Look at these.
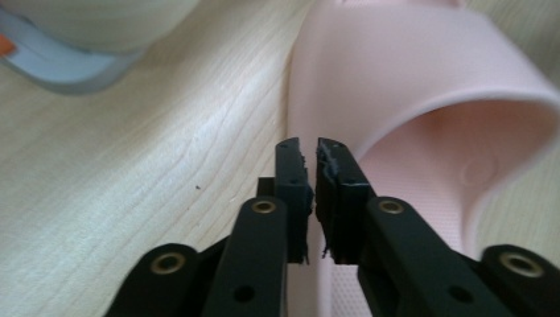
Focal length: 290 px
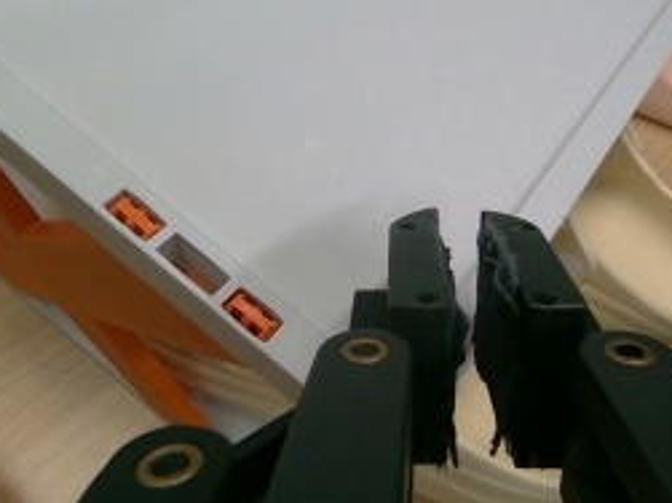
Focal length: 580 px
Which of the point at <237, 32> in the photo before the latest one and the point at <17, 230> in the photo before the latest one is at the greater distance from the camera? the point at <237, 32> in the photo before the latest one
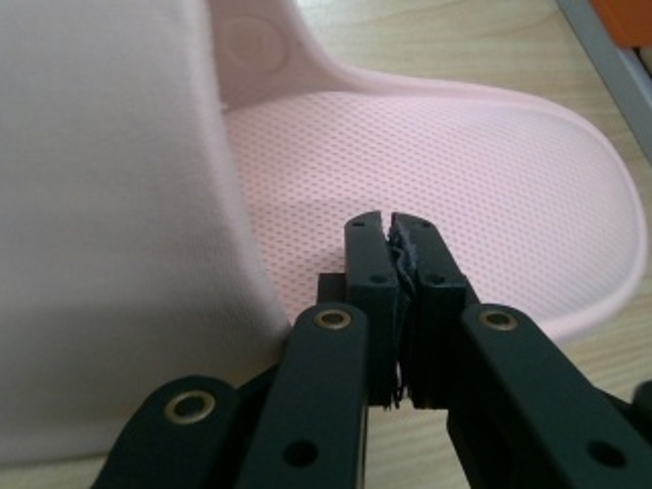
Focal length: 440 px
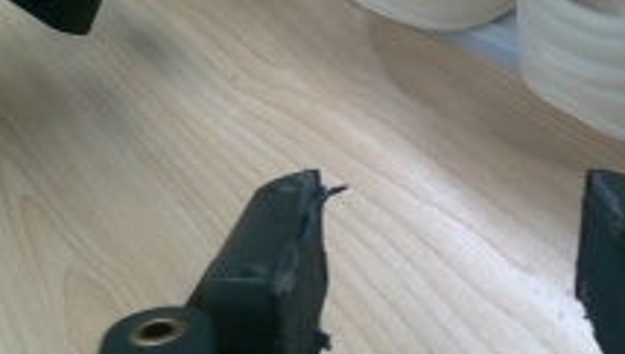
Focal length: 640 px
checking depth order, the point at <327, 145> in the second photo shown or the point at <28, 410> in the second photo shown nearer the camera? the point at <327, 145> in the second photo shown
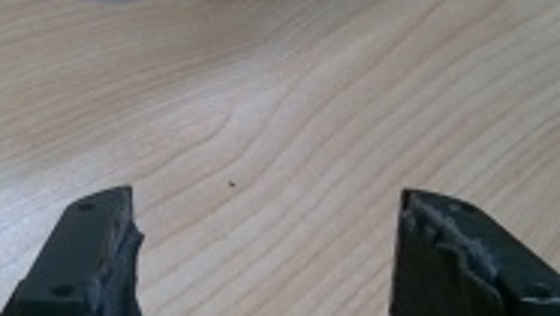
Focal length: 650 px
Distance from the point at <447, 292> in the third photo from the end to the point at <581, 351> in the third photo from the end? ~0.101 m
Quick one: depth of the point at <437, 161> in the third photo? ~0.146 m
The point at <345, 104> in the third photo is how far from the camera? ~0.143 m
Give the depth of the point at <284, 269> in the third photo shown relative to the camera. ~0.117 m
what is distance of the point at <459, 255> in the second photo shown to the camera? ~0.099 m
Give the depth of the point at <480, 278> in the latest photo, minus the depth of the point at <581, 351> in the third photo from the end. -0.067 m
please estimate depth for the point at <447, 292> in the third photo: ~0.079 m
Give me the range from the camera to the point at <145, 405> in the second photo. ~0.251 m
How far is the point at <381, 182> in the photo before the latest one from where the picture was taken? ~0.246 m
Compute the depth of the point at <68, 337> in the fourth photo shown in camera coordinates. ~0.267 m
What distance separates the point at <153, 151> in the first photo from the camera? ~0.136 m
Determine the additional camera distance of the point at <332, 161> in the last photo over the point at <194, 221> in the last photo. ~0.037 m
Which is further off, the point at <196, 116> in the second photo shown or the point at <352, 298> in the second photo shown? the point at <196, 116> in the second photo shown
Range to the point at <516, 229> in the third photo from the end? ~0.145 m
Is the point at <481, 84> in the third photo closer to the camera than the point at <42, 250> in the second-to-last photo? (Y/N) Y
